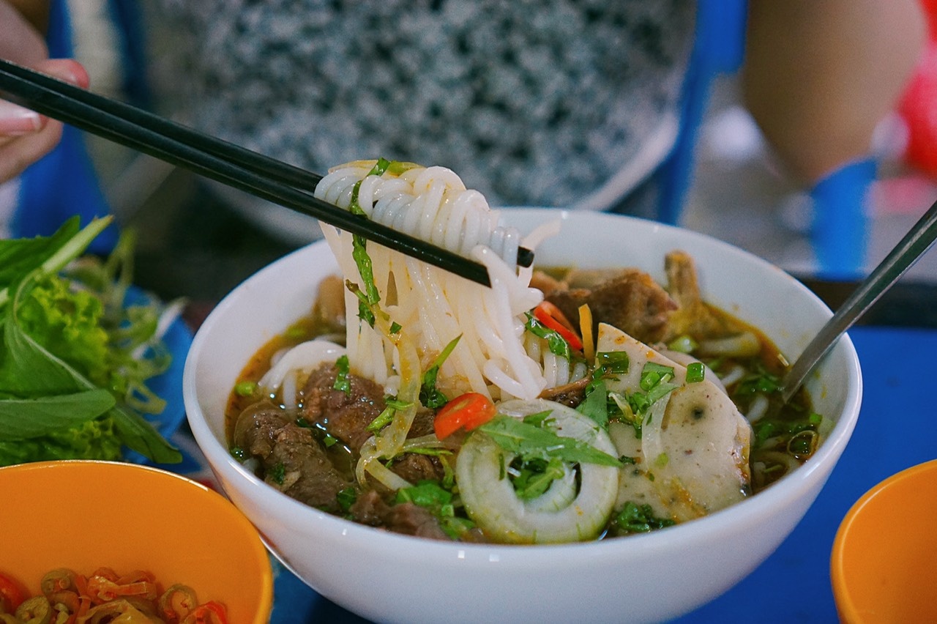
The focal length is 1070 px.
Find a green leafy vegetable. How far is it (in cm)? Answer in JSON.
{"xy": [364, 254], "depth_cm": 33.6}
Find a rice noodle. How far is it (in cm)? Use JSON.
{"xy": [435, 296], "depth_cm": 34.1}
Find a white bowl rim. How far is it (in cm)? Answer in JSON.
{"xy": [549, 551], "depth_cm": 25.6}
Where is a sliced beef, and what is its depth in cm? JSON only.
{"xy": [621, 305], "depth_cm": 38.4}
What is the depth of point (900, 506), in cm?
29.0
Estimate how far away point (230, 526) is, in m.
0.283
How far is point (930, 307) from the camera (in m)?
0.441
